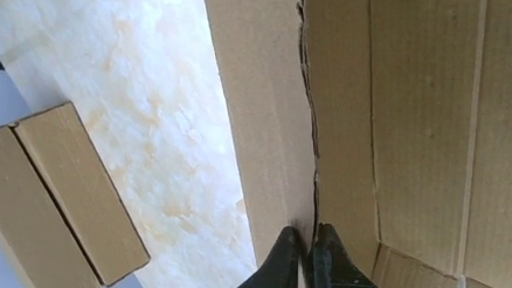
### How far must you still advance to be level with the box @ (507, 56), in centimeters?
Roughly 6.3 cm.

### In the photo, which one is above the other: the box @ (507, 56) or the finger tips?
In the photo, the box @ (507, 56) is above the finger tips.

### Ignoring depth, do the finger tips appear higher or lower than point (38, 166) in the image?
In the image, the finger tips appear lower than point (38, 166).

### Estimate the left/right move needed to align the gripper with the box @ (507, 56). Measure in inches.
That's 2.7 in right.

